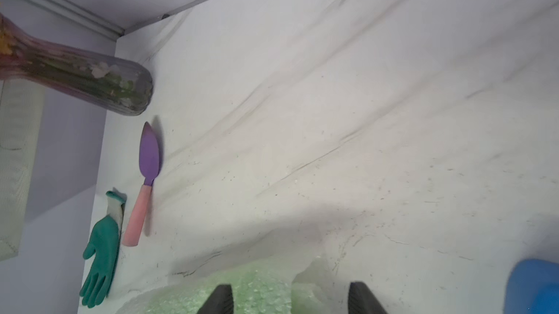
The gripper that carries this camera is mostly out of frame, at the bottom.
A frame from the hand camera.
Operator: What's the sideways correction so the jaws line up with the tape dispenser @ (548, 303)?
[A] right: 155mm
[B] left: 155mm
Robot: A
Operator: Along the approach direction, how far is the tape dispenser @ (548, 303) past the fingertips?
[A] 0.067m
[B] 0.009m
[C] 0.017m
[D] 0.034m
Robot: D
